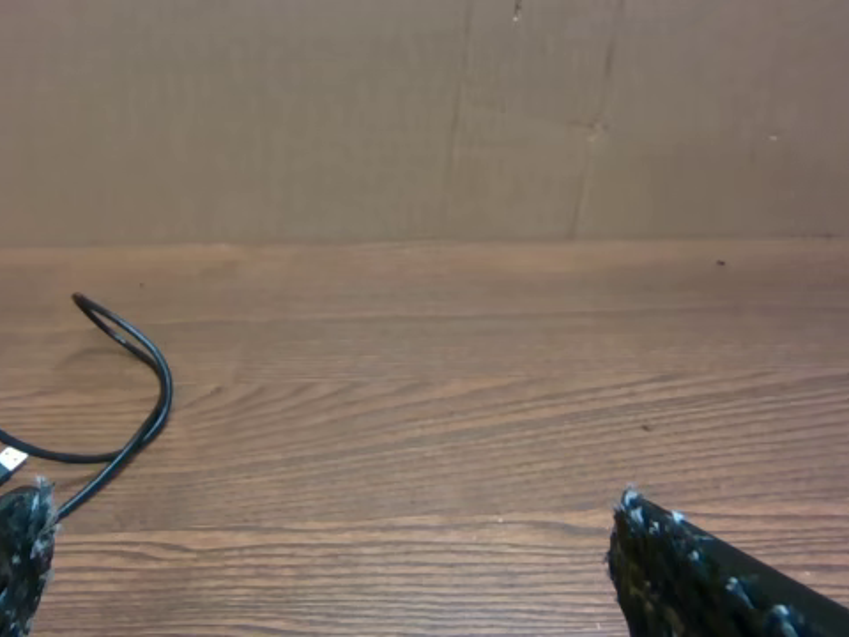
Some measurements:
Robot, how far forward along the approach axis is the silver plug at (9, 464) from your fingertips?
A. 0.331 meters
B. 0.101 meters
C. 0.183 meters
C. 0.183 meters
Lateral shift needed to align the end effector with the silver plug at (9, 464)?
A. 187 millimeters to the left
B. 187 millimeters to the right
A. 187 millimeters to the left
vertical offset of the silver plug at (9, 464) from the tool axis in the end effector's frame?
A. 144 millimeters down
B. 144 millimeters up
A. 144 millimeters down
